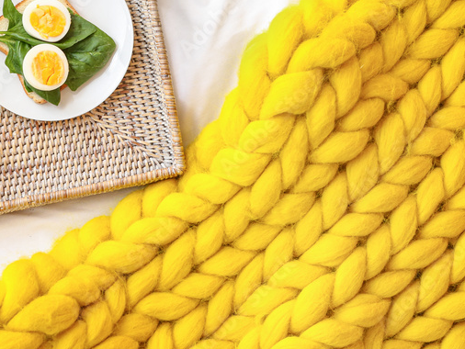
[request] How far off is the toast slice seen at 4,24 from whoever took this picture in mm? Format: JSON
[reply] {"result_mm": 815}
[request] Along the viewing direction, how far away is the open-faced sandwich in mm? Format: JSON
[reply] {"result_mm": 799}
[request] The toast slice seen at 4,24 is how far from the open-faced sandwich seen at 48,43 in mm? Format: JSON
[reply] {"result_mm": 50}
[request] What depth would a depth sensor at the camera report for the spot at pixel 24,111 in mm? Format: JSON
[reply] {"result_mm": 812}
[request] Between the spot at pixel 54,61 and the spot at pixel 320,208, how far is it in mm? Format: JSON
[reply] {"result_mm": 268}
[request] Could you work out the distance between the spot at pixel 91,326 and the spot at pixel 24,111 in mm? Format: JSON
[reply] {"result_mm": 206}
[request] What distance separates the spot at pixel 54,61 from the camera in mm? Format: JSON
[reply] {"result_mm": 793}
